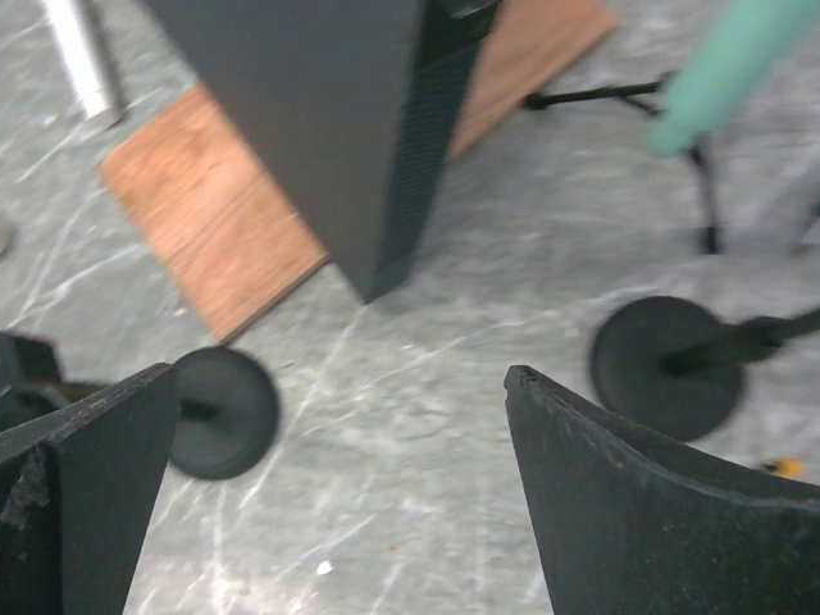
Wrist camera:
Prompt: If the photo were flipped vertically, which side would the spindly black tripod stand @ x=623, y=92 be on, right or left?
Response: Right

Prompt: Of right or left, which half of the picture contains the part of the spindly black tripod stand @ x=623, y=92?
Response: Right

